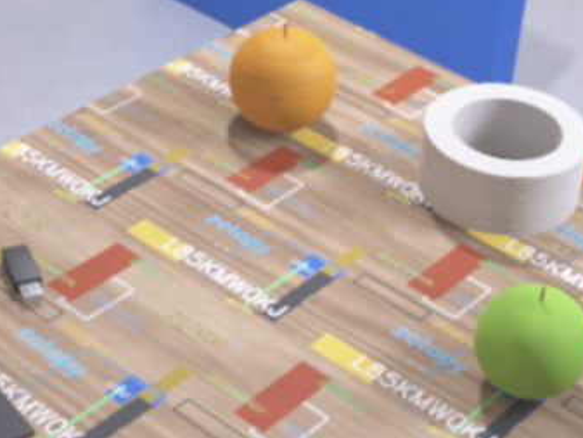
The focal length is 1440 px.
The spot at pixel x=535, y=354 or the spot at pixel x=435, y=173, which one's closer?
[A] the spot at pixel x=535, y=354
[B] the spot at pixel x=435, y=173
[A]
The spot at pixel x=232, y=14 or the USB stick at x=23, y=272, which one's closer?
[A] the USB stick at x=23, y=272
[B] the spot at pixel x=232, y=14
[A]
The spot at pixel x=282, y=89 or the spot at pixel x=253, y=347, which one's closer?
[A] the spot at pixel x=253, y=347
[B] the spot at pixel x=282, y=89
[A]
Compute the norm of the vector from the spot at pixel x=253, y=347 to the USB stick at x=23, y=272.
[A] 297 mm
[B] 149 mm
[B]
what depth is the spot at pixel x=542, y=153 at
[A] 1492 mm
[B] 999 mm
[B]
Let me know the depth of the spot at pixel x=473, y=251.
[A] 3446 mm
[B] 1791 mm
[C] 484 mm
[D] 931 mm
[D]
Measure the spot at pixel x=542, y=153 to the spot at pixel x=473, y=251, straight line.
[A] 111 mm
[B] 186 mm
[A]
